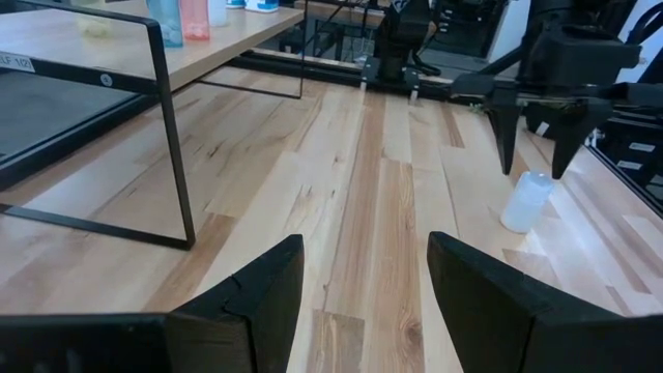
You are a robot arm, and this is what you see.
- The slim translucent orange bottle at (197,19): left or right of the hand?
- Confirmed: left.
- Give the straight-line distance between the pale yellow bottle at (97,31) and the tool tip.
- roughly 29.5 centimeters
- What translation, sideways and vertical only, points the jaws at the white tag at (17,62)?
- 21.6 centimeters left and 5.9 centimeters up should do it.
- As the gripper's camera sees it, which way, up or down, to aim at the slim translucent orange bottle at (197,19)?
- Move the hand up.
